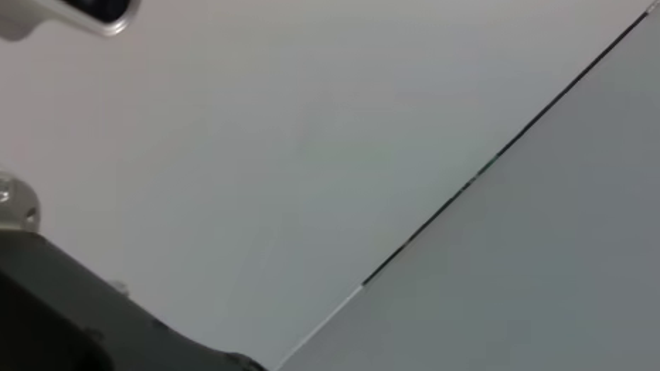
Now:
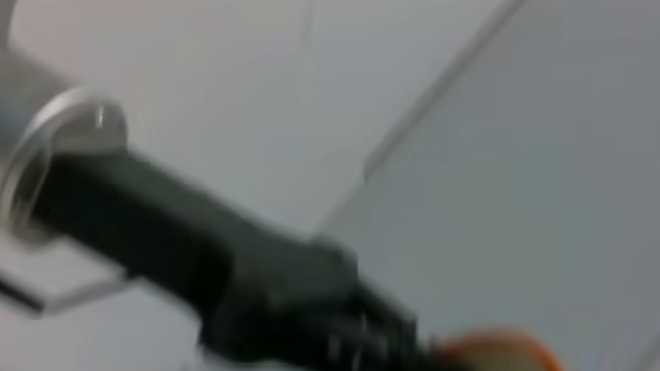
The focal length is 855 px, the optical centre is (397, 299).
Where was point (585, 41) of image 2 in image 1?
[582, 186]
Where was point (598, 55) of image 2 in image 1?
[594, 201]
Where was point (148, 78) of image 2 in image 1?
[137, 181]
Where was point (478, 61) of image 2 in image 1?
[474, 195]
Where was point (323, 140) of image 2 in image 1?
[311, 259]
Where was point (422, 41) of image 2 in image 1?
[420, 171]
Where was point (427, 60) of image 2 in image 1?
[423, 189]
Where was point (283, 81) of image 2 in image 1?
[276, 196]
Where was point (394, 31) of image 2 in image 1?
[392, 159]
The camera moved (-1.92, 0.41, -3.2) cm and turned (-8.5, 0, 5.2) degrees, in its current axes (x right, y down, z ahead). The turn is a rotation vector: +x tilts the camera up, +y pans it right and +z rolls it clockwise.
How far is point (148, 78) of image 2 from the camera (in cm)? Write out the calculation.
Same point in image 1: (137, 181)
Lens distortion: small
With the camera's turn undone = (137, 181) rotated by (8.5, 0, -5.2) degrees = (113, 73)
Parallax in x = 113 − 148 = -35 px
Pixels from centre = 113 − 397 = -284 px
Depth = (focal length × move right − pixels from centre × move ahead) / parallax = (855 × (-1.92) − (-284) × (-3.2)) / (-35) = (-1641.6 − 908.8) / (-35) = -2550.4 / (-35) = 72.9 cm
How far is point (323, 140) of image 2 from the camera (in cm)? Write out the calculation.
Same point in image 1: (311, 259)
Lens distortion: small
With the camera's turn undone = (311, 259) rotated by (8.5, 0, -5.2) degrees = (300, 138)
Parallax in x = 300 − 323 = -23 px
Pixels from centre = 300 − 397 = -97 px
Depth = (focal length × move right − pixels from centre × move ahead) / parallax = (855 × (-1.92) − (-97) × (-3.2)) / (-23) = (-1641.6 − 310.4) / (-23) = -1952 / (-23) = 84.9 cm
